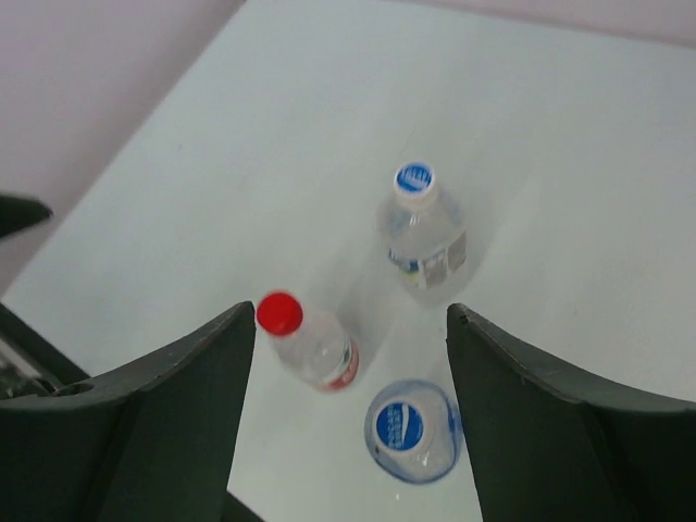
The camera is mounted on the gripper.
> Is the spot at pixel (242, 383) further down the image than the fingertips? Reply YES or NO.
YES
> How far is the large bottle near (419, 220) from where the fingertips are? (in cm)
Around 18.0 centimeters
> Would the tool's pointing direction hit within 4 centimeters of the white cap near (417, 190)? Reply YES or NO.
NO
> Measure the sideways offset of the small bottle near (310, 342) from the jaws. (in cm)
Left 3.2 centimeters
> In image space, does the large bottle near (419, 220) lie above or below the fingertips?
Above
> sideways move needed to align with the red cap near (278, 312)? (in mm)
Left 51 millimeters
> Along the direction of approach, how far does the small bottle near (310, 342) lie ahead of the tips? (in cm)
Around 8.3 centimeters
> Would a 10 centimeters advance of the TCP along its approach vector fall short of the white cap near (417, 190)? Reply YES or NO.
YES
